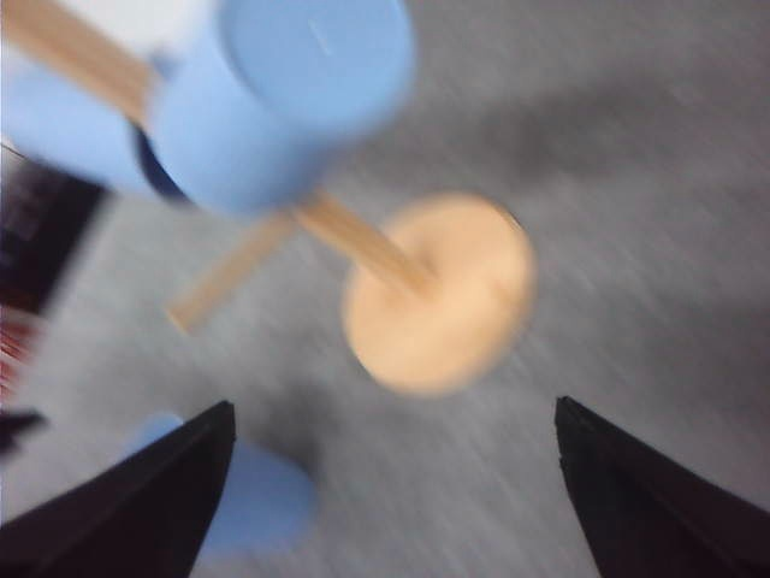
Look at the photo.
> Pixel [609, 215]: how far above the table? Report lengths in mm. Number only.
0
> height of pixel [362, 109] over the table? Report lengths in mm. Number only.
212
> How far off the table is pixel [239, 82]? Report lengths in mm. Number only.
238
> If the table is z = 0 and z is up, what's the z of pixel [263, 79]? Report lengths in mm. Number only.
234
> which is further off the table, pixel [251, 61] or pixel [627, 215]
pixel [251, 61]
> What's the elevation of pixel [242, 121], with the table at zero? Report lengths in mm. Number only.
230
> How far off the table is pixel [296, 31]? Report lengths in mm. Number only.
234
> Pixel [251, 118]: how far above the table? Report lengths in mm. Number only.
230
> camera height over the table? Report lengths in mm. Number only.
296
